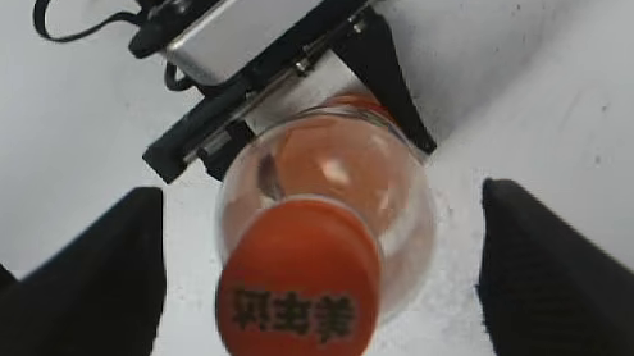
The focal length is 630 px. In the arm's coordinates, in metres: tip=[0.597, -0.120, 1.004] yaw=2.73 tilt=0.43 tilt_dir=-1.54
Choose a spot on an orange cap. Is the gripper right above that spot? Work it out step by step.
Orange cap: at (297, 297)
Where the gripper would land: (323, 235)
Gap right in the image ≈ -0.001 m
Gap up in the image ≈ -0.005 m
Image right, in the arm's axes = (cos(yaw), sin(yaw)) = (cos(2.73), sin(2.73)) = (-0.916, 0.400)
Image up, in the arm's axes = (-sin(yaw), cos(yaw)) = (-0.400, -0.916)
Move = gap right × image right + gap up × image up = -0.001 × (-0.916, 0.400) + (-0.005) × (-0.400, -0.916) = (0.003, 0.004) m
Goal = tip + move = (0.597, -0.120) + (0.003, 0.004) = (0.600, -0.116) m
Length of the move = √(0.003² + 0.004²) = 0.005 m
Lined up (within 0.02 m)? 0.005 < 0.02, so yes
